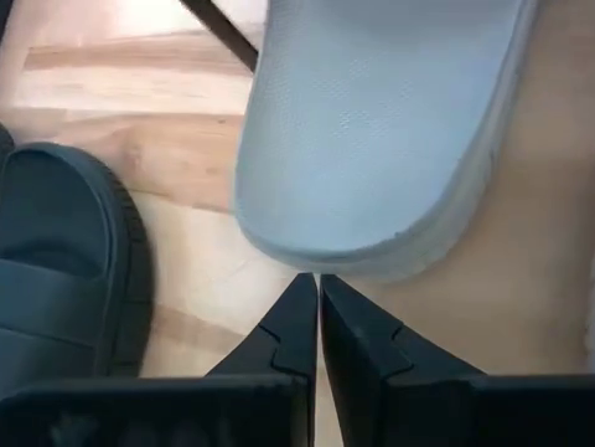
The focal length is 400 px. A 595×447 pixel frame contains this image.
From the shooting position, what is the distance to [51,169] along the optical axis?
188 mm

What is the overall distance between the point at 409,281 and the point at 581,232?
0.162ft

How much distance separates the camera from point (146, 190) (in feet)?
0.638

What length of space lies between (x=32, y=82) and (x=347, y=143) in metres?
0.250

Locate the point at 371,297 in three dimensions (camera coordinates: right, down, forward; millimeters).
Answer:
(25, 25, 135)

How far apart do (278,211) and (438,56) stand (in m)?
0.066

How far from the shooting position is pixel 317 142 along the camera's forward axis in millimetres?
125

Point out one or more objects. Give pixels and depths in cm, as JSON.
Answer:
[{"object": "black slide", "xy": [17, 273], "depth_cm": 15.5}]

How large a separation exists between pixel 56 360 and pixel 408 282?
0.131 m

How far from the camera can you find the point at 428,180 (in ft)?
0.360

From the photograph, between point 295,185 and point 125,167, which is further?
point 125,167

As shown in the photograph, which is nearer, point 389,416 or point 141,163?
point 389,416

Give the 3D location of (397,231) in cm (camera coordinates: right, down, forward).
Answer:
(2.7, 0.2, 10.9)

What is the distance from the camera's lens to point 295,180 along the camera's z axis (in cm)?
12.3

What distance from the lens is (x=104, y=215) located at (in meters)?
0.171

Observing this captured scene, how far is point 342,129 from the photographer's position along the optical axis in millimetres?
123

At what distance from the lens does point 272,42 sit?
13.6 cm
